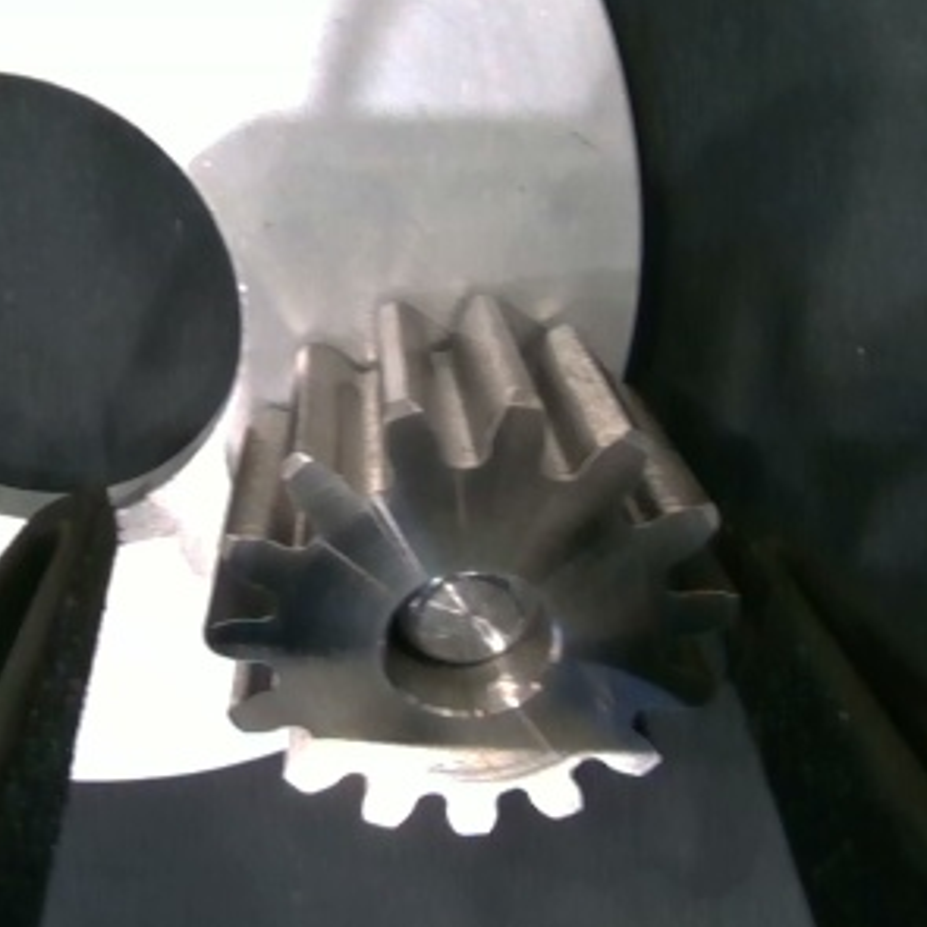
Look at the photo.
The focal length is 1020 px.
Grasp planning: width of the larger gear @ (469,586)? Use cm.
5.0 centimetres

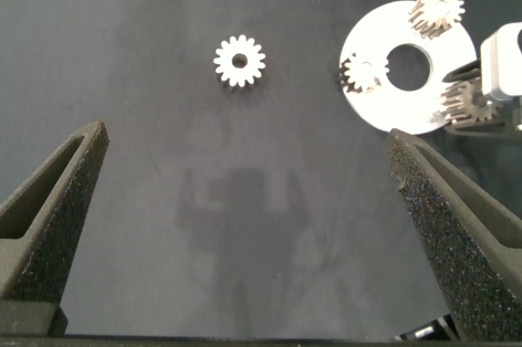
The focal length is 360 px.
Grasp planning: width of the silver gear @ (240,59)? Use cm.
4.8 centimetres

